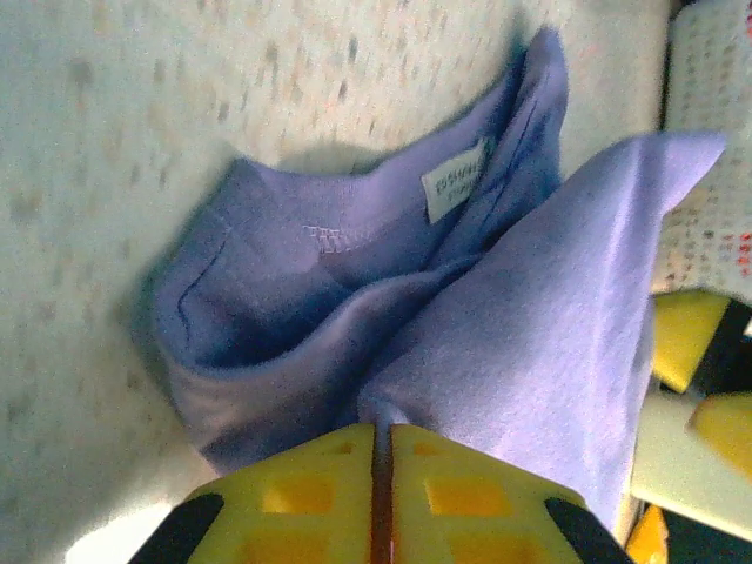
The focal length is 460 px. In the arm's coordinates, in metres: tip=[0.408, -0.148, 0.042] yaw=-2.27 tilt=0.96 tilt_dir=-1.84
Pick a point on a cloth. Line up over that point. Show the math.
Cloth: at (320, 308)
Going straight down, the gripper lands at: (322, 426)
Gap right in the image: about 0.006 m
Gap up in the image: about 0.026 m
Image right, in the arm's axes = (cos(yaw), sin(yaw)) = (cos(-2.27), sin(-2.27)) = (-0.644, -0.765)
Image up, in the arm's axes = (-sin(yaw), cos(yaw)) = (0.765, -0.644)
Move = gap right * image right + gap up * image up = 0.006 * (-0.644, -0.765) + 0.026 * (0.765, -0.644) = (0.016, -0.021) m
Goal = tip + move = (0.408, -0.148) + (0.016, -0.021) = (0.424, -0.169) m
Distance to move = sqrt(0.016^2 + (-0.021)^2) = 0.026 m
Already lined up (within 0.02 m)? 0.026 >= 0.02, so no
